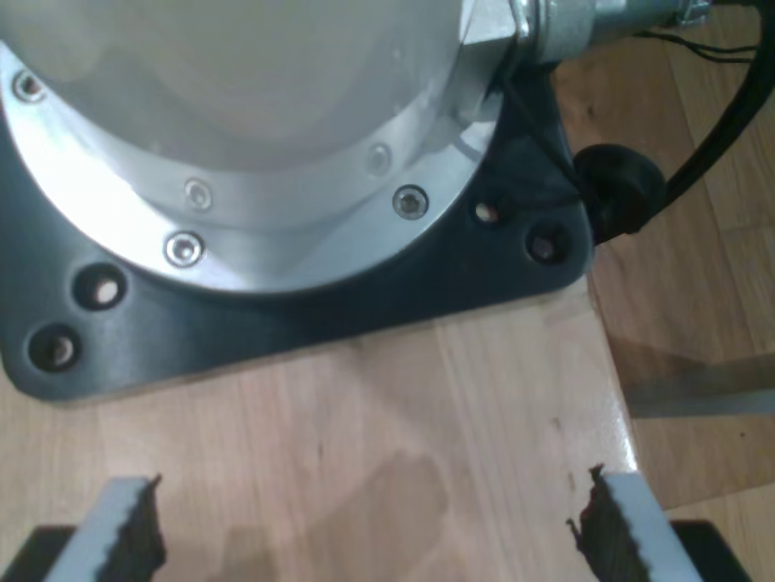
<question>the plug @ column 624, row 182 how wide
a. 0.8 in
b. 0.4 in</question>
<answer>a</answer>
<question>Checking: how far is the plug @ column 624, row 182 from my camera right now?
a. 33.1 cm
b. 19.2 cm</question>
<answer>b</answer>
